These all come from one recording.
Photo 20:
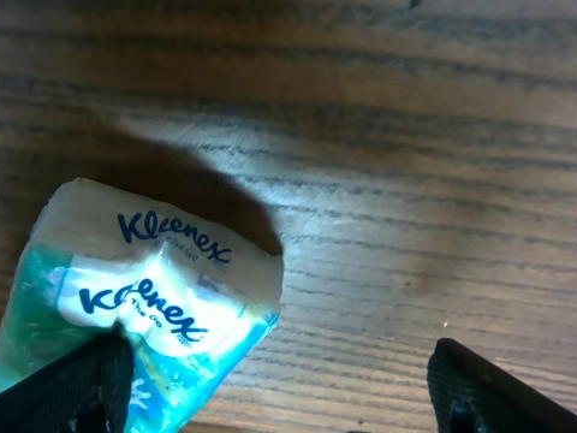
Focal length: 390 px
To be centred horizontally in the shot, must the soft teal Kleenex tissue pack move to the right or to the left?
right

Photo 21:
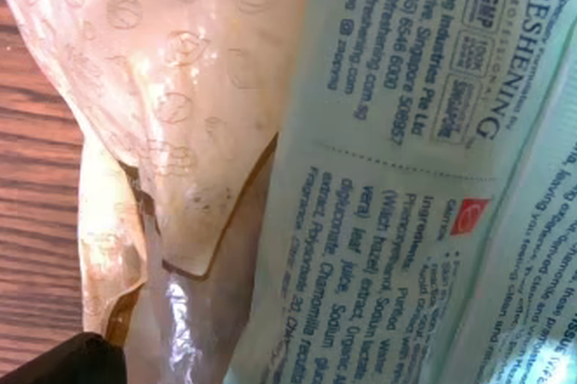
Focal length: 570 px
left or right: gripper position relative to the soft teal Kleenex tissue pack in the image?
left

